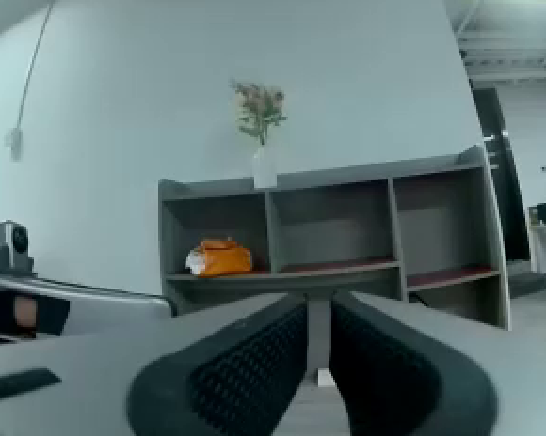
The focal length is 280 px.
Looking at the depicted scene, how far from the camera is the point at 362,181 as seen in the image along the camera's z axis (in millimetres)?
676

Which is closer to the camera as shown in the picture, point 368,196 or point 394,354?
point 394,354

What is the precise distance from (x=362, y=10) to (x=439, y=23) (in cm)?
28.7

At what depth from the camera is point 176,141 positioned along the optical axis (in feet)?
3.066

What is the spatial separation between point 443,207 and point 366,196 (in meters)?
0.231

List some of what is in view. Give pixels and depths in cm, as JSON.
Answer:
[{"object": "tissues", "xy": [221, 258], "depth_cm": 74.9}]

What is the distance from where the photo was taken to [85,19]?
109.5cm

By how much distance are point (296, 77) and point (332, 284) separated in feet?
2.133

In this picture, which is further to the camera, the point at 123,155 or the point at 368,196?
the point at 123,155

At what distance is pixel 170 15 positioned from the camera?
97.1 cm

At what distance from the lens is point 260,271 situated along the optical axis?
2.520 feet

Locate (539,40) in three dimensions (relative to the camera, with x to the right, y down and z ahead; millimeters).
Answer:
(2909, -1843, 1860)

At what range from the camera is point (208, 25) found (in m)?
0.926

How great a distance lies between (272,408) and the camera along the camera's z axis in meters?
0.096

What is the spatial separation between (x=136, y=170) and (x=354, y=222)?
0.753 metres

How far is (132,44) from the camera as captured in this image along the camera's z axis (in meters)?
1.007

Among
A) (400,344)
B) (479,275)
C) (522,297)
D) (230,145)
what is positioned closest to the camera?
(400,344)

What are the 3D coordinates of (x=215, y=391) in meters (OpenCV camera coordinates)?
(-0.015, 0.044, 0.071)
